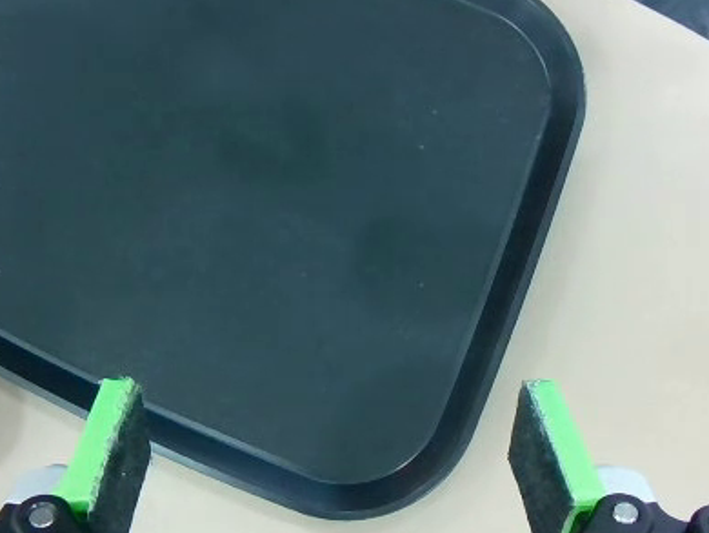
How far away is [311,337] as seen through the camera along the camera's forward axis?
0.977 ft

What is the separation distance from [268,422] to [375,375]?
5.4cm

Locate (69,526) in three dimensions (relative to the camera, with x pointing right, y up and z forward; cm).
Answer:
(-4.3, -4.0, 8.9)

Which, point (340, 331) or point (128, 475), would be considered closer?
point (128, 475)

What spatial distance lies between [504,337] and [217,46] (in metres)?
0.194

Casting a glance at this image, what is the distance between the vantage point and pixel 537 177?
303 mm

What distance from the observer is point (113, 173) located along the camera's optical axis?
300 mm

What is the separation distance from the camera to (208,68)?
30.4cm

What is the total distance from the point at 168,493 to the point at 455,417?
14.1cm

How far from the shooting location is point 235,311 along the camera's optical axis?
0.976ft

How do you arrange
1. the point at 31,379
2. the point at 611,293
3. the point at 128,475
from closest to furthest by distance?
the point at 128,475
the point at 31,379
the point at 611,293

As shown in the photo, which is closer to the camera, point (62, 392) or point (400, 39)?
point (62, 392)

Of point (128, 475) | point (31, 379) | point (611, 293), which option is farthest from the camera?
point (611, 293)

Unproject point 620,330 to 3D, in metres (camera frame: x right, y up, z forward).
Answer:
(0.131, -0.032, 0.305)

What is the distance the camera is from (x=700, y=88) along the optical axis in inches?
12.35

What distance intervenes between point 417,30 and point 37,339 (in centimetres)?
24.0

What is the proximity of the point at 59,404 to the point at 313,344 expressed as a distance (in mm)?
123

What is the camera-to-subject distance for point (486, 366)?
0.947 feet

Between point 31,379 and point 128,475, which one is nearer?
point 128,475

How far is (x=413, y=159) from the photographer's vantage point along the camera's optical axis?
0.996 feet

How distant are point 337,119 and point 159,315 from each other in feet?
0.407

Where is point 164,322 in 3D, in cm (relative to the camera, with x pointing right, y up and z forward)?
(-8.8, -2.7, 29.7)

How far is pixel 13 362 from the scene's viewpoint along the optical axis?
28.4 centimetres
